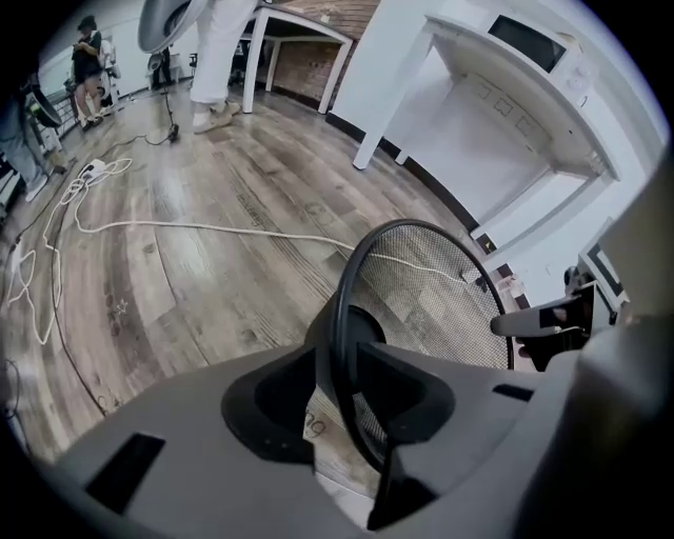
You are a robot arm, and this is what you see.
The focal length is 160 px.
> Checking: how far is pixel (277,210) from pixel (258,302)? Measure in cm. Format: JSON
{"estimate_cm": 27}
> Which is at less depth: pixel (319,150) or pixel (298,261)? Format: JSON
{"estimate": "pixel (298,261)"}
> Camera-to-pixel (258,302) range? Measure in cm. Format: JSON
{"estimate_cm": 31}
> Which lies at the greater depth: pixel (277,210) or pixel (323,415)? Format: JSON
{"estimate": "pixel (277,210)"}
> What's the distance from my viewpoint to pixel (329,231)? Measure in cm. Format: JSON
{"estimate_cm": 46}
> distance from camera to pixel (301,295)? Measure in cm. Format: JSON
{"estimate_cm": 35}
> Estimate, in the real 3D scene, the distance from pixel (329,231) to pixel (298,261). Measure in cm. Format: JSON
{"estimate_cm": 14}
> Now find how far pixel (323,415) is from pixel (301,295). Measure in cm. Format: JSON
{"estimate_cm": 26}
